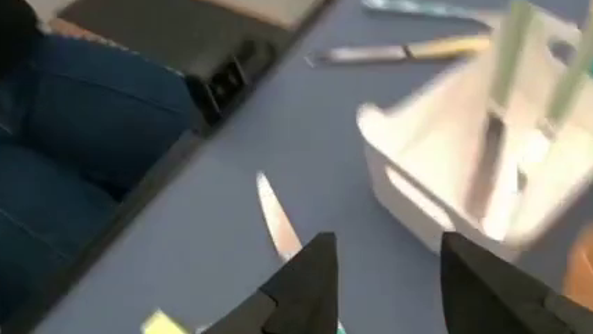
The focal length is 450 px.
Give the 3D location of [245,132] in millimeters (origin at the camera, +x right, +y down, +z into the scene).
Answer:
(-45, -31, 419)

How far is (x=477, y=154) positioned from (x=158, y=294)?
26.1cm

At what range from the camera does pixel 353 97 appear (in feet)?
1.40

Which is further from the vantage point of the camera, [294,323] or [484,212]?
[484,212]

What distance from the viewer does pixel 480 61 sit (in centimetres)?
33.9

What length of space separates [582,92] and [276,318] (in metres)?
0.36

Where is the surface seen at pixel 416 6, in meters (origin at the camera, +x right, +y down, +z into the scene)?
(0.134, -0.179, 0.496)

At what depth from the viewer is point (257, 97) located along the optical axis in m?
0.45

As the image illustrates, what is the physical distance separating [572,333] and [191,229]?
0.33m

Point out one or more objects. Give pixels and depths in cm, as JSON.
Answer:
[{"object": "silvery-blue-handled knife", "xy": [283, 223], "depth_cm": 35.2}]

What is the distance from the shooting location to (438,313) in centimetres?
29.0

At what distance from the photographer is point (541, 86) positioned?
0.34 metres

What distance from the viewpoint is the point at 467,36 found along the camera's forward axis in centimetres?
45.6

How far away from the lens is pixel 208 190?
385 mm

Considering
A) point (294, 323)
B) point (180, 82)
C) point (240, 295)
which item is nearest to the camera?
point (294, 323)

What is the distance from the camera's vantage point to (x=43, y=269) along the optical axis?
1.388 ft

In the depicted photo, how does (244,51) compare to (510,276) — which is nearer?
(510,276)

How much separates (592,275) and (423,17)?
0.34 meters
